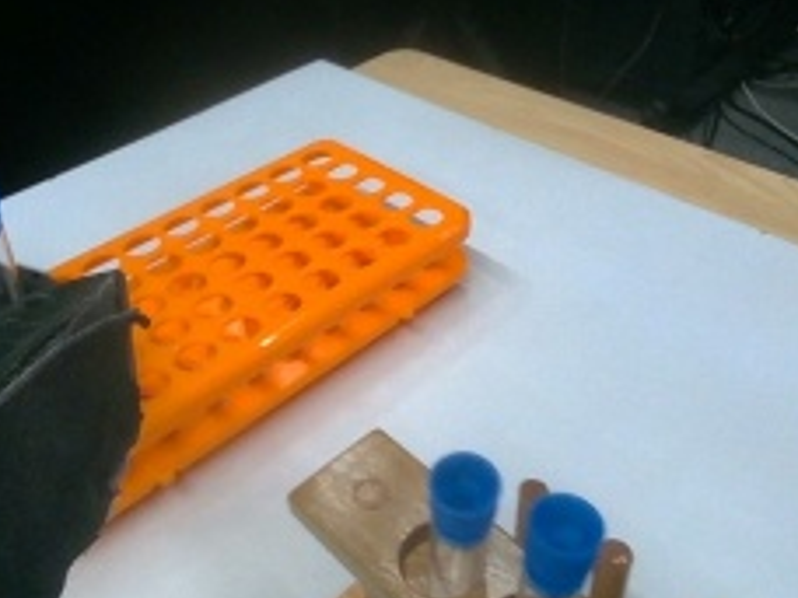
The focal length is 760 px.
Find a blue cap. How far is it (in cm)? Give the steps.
Position in the image: (463, 477)
Edges: (465, 452), (465, 547)
Size in the image = 547 − 452 = 95 px
Real size ≈ 2.1 cm
Depth = focal length × real size ÷ size in the image = 760 × 2.1 ÷ 95 = 16.8 cm
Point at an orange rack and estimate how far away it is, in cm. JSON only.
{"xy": [285, 267], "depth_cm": 36.4}
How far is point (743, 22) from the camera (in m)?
1.760
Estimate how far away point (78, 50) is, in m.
1.163
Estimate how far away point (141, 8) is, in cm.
121.7
